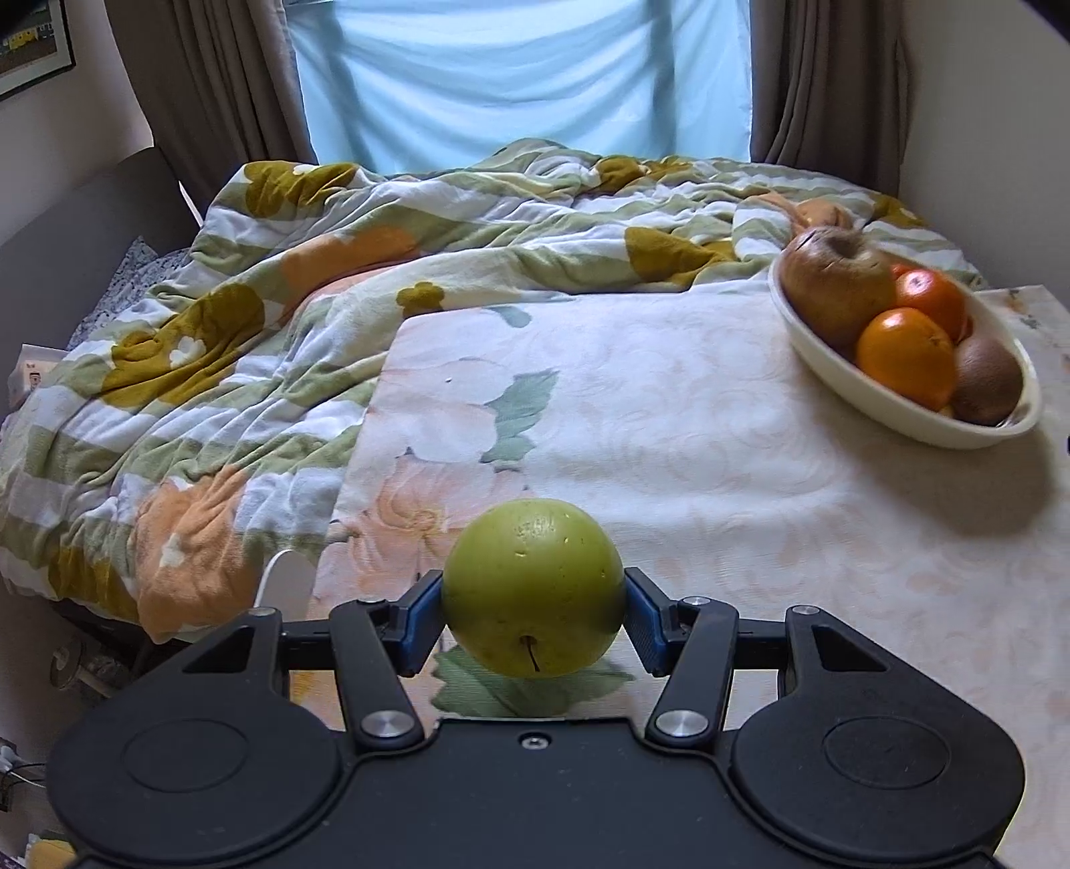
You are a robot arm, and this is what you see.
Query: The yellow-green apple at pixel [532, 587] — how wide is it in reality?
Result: 48 millimeters
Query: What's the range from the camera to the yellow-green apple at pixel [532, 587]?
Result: 117 millimeters
